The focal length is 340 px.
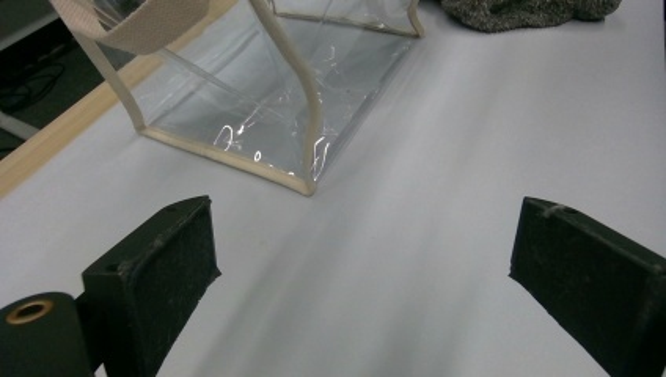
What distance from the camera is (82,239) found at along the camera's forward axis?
10.85 inches

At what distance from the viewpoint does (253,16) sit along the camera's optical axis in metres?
0.453

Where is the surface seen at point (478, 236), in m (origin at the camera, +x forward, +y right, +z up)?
(0.239, 0.102, -0.033)

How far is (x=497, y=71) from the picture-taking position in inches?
13.27

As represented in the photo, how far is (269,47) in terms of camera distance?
0.406m

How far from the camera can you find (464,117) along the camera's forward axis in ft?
1.007

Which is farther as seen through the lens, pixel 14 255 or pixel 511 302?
pixel 14 255

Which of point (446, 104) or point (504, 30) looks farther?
point (504, 30)

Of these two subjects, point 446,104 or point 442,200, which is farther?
point 446,104

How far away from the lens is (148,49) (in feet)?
0.719

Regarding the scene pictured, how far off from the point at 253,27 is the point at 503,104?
1.037 feet

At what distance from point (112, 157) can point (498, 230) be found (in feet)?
1.145

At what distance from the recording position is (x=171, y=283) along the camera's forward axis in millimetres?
68

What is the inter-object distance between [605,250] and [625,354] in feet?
0.063

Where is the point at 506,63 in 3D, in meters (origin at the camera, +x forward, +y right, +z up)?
(0.343, 0.175, 0.127)

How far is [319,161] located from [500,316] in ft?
0.581

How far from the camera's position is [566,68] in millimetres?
328
